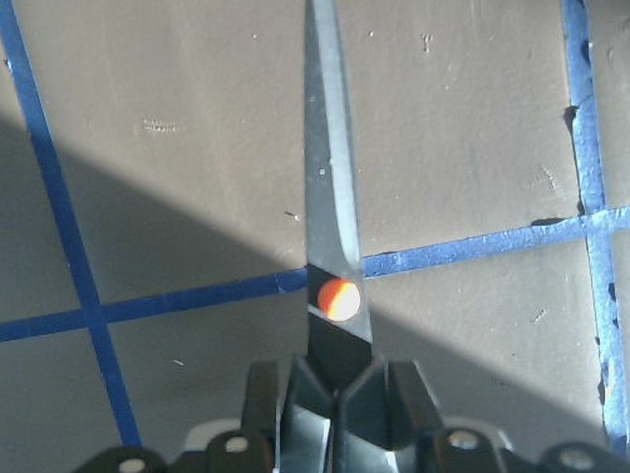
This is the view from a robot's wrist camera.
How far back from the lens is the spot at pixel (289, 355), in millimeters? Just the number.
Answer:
284
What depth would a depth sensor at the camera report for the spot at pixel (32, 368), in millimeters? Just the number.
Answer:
288
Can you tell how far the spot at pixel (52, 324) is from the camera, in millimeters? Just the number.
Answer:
283
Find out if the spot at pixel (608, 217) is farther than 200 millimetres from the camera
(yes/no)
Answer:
Yes
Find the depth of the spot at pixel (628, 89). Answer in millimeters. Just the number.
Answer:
256
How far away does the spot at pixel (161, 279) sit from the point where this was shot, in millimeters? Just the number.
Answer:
278
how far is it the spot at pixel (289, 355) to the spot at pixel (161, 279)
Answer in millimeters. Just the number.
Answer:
72
